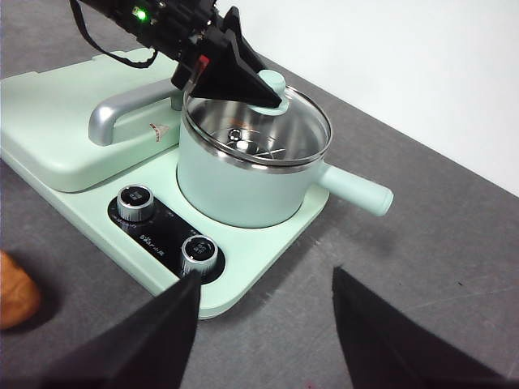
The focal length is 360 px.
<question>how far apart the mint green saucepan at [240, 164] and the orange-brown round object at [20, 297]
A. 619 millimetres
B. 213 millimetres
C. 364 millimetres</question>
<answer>B. 213 millimetres</answer>
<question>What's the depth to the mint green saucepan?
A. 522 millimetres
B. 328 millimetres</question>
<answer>B. 328 millimetres</answer>
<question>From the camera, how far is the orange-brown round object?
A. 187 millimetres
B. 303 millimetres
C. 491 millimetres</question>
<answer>B. 303 millimetres</answer>
